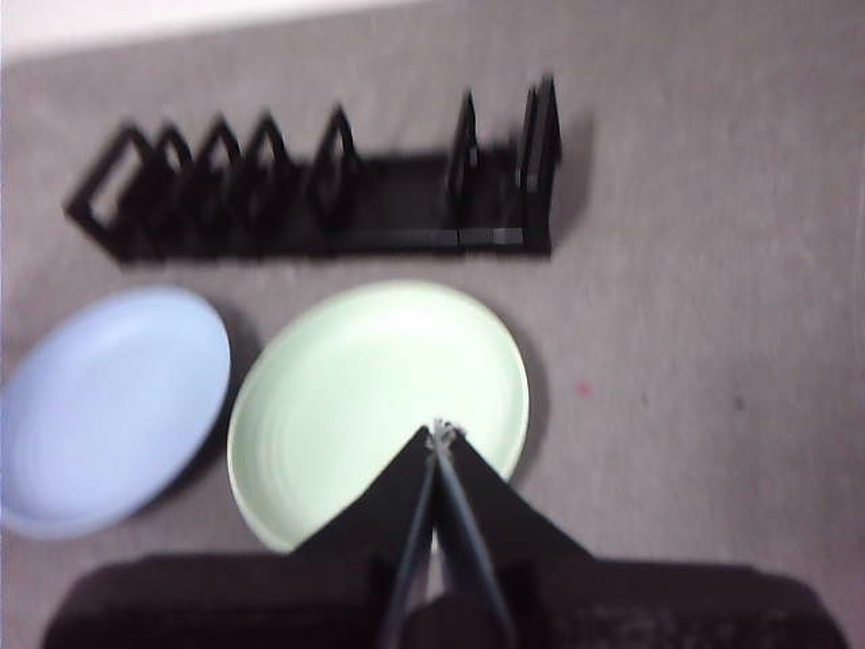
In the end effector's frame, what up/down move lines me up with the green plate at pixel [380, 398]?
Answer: down: 13 cm
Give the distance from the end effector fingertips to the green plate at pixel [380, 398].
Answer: 30 cm
